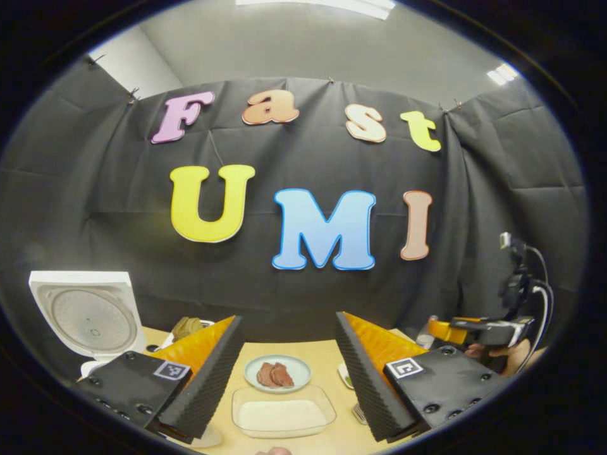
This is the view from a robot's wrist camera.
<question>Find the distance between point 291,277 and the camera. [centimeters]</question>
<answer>The range from the camera to point 291,277 is 69.4 cm.</answer>
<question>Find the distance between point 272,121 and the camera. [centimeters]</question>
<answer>The range from the camera to point 272,121 is 74.8 cm.</answer>
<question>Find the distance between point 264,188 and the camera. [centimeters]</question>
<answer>The range from the camera to point 264,188 is 72.0 cm.</answer>
